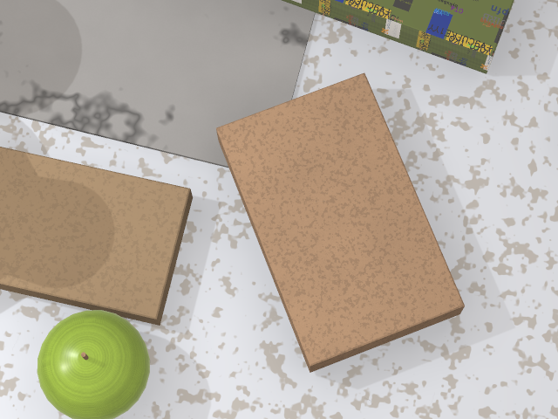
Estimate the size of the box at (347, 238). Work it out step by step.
Actual size ~ 15.1 cm
Opposite edges: (292, 99), (388, 341)
Size in the image = sqrt((388 - 292)**2 + (341 - 99)**2) = 260 px
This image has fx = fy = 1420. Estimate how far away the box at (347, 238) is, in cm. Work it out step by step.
Distance from the camera = focal length * actual size / size in the image = 1420 * 15.1 / 260 = 82.5 cm
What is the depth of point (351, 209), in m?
0.809
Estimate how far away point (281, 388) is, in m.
0.812
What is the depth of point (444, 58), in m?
0.858
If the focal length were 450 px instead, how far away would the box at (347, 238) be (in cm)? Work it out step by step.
Distance from the camera = focal length * actual size / size in the image = 450 * 15.1 / 260 = 26.1 cm
